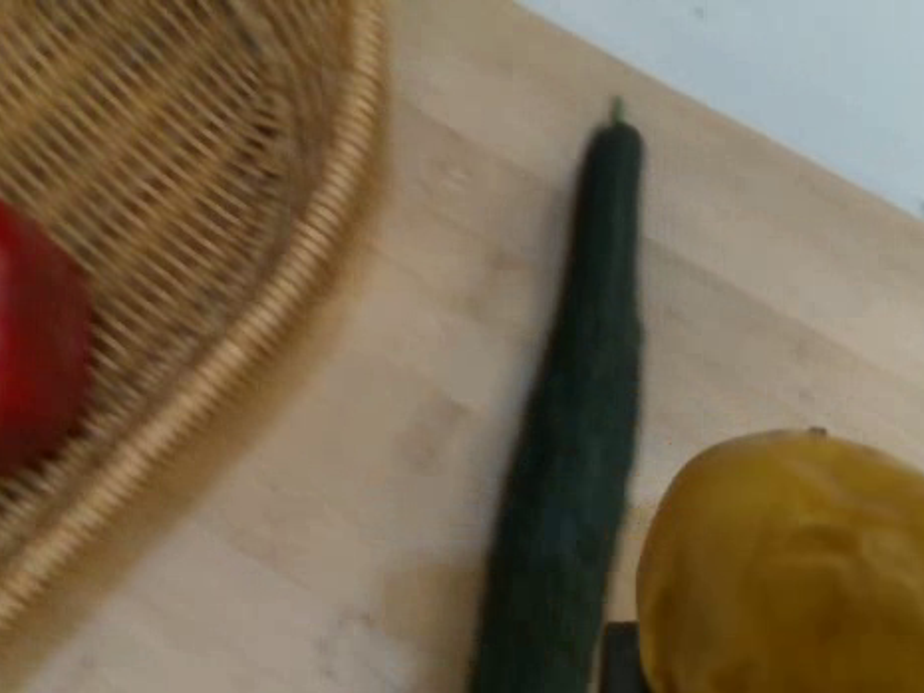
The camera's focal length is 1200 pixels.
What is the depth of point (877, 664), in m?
0.147
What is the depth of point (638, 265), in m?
0.381
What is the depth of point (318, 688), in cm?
36.1
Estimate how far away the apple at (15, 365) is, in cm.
33.0
